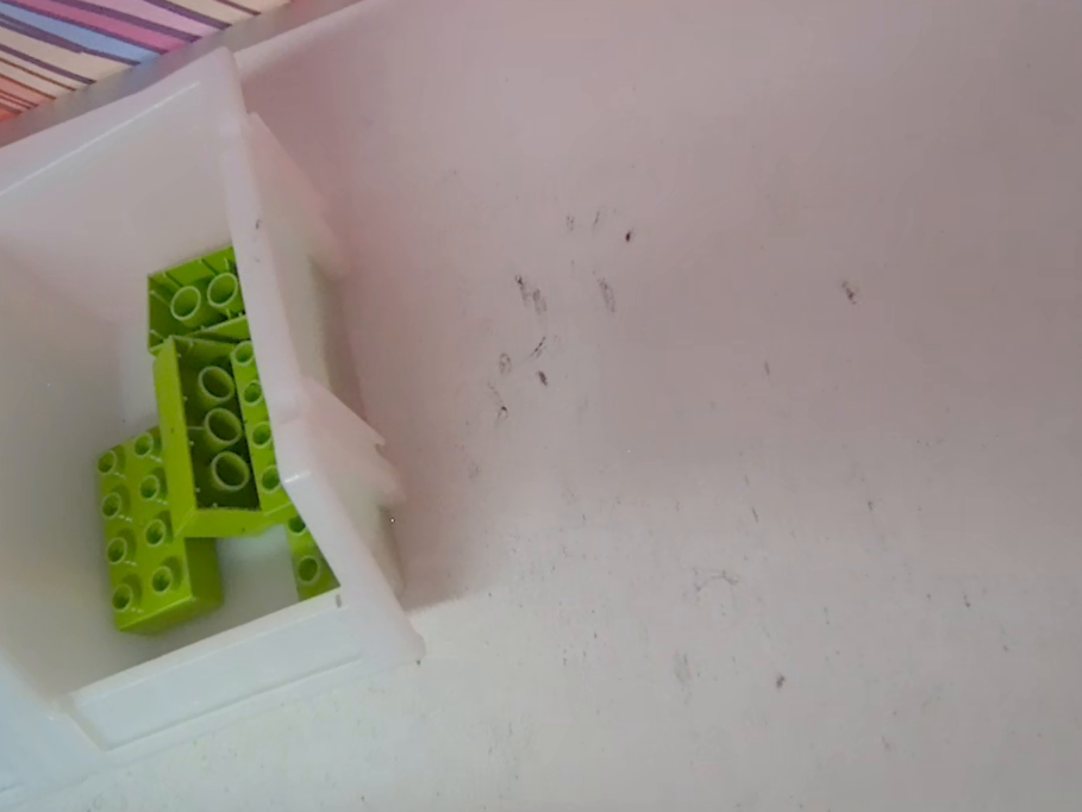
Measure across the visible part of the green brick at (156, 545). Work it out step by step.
True size ≈ 6.4 cm
Endpoints: (134, 440), (173, 625)
Size in pixels = √((173 - 134)² + (625 - 440)²) = 189 px
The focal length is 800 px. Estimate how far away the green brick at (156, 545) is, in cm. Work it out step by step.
Depth = focal length × true size / size in pixels = 800 × 6.4 / 189 = 27.1 cm
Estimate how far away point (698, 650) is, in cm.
23.1
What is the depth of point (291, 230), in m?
0.262
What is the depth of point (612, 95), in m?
0.296
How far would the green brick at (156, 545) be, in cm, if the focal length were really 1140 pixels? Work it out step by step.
Depth = focal length × true size / size in pixels = 1140 × 6.4 / 189 = 38.6 cm
